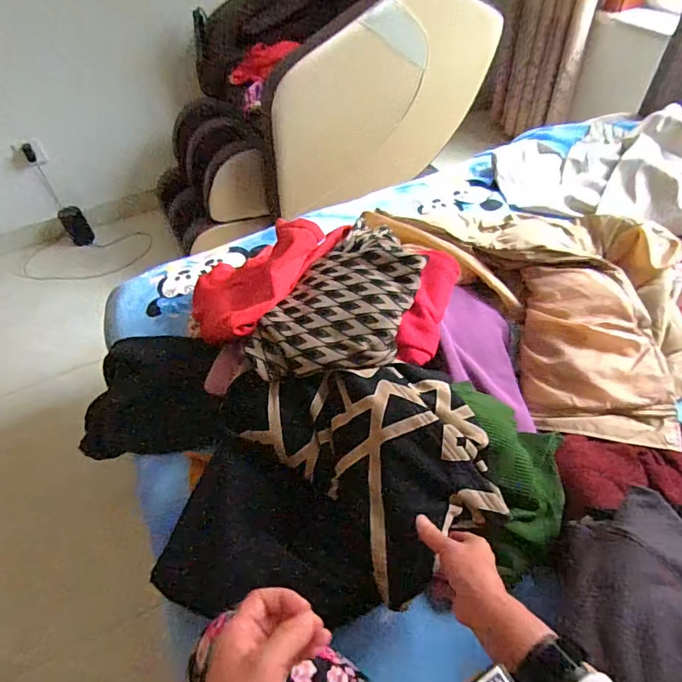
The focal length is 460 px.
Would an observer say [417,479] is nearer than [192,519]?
Yes

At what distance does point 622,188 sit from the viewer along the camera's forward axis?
99.5 cm

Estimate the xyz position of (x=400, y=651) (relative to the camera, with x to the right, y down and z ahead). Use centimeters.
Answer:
(6.9, 36.3, 53.8)

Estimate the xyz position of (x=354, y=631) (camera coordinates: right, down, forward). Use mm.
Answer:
(16, 349, 553)

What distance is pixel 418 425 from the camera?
21.47 inches

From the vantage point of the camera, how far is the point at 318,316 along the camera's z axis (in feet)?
2.147

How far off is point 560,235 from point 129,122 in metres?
1.702

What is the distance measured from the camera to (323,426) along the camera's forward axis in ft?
2.049

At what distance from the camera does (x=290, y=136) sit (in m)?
1.314

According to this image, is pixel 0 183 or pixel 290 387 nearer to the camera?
pixel 290 387

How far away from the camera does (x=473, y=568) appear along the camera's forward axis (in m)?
0.455

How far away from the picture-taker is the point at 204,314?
33.52 inches

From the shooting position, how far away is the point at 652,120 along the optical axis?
1.103 m

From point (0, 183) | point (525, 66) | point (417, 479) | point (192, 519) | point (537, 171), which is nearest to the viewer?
point (417, 479)

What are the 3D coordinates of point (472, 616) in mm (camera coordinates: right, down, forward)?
(123, 257, 430)

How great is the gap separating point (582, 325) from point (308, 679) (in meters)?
0.598

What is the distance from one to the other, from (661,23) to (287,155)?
1406mm

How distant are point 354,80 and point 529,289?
0.893 meters

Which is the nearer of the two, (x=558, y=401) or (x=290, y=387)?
(x=290, y=387)

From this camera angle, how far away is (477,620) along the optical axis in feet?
1.394

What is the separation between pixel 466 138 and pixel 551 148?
46.42 inches

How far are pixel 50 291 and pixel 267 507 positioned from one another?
5.091ft

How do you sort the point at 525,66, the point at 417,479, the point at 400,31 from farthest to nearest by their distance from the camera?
the point at 525,66
the point at 400,31
the point at 417,479
